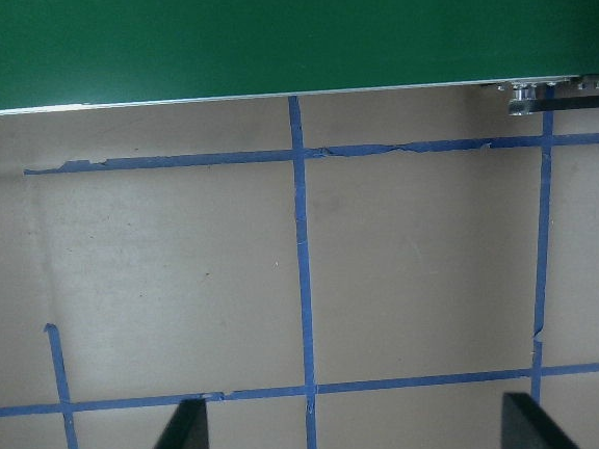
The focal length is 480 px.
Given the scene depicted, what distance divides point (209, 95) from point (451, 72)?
18.5 cm

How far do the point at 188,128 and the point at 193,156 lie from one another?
0.026 metres

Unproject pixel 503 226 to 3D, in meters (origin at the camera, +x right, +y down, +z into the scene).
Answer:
(0.201, 0.002, 0.470)

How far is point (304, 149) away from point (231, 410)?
27.6 centimetres

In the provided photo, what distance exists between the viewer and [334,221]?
46.5cm

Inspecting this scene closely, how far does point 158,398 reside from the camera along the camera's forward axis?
49.4 centimetres

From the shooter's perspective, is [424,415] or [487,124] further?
[424,415]

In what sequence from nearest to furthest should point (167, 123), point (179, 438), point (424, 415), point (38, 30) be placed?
point (179, 438) → point (38, 30) → point (167, 123) → point (424, 415)

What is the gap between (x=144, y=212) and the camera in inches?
18.07

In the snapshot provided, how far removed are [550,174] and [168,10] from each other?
14.57 inches

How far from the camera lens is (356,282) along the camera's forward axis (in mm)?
477

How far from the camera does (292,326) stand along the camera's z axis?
48.4cm

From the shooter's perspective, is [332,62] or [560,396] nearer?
[332,62]

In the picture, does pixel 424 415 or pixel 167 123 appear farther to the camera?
pixel 424 415

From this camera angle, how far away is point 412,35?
14.34 inches

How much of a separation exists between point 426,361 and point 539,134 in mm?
250

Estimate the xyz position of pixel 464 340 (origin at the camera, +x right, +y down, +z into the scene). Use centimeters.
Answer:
(17.0, 11.9, 49.1)

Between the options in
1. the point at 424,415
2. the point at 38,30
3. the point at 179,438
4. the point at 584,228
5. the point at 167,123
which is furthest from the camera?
the point at 424,415

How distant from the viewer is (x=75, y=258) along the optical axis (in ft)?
1.525

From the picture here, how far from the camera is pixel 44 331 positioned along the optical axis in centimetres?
47.7

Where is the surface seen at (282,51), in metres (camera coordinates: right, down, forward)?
(-0.013, -0.130, 0.364)

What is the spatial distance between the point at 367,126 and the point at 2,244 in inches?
14.12

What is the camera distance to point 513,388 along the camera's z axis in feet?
1.649
